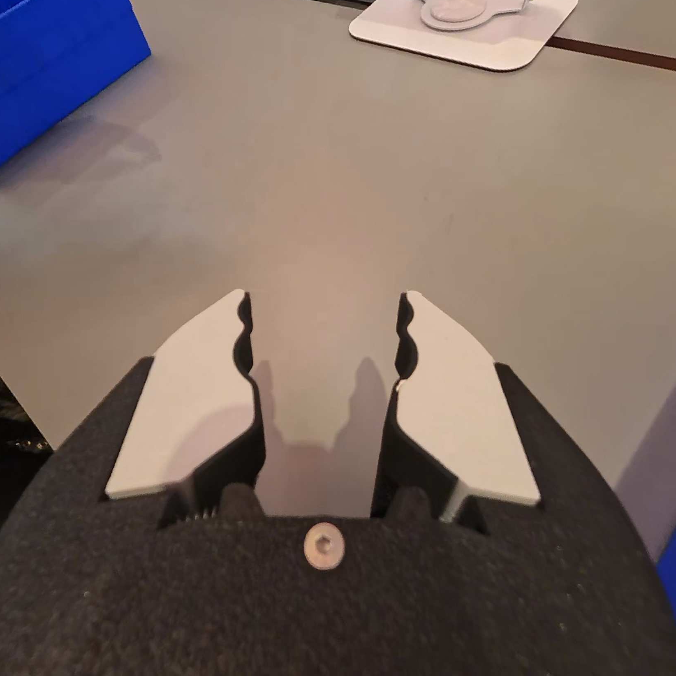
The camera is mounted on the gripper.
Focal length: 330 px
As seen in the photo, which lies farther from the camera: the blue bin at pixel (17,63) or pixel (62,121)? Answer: pixel (62,121)
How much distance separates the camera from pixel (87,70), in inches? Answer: 15 inches
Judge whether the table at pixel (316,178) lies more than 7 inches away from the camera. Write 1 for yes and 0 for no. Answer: 1
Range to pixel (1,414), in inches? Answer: 11 inches
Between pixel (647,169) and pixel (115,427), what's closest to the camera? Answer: pixel (115,427)
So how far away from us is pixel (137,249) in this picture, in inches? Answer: 12 inches
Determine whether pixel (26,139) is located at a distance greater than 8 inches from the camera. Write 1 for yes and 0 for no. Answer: 1
